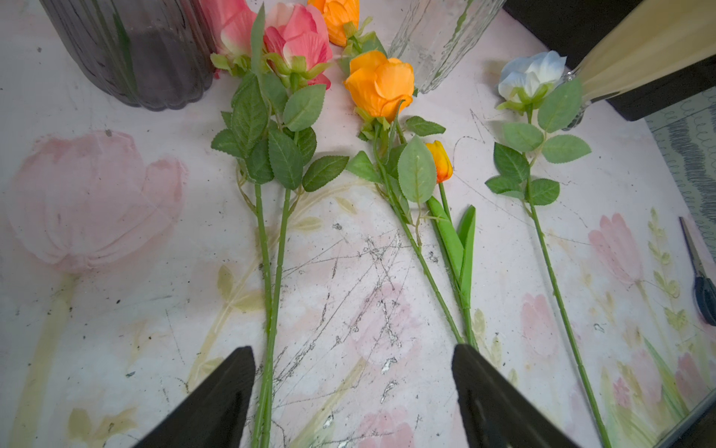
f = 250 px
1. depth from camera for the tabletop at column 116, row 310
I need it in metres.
It's roughly 0.183 metres from the lens.
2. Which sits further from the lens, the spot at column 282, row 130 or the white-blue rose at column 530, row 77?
My answer is the white-blue rose at column 530, row 77.
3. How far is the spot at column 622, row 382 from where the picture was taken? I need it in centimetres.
Looks like 31.4 centimetres.
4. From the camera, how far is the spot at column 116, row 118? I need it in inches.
It's roughly 8.4 inches from the lens.
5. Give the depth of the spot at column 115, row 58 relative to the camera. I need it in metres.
Its depth is about 0.172 metres.
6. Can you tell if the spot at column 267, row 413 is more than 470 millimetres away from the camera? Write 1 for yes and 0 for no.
0
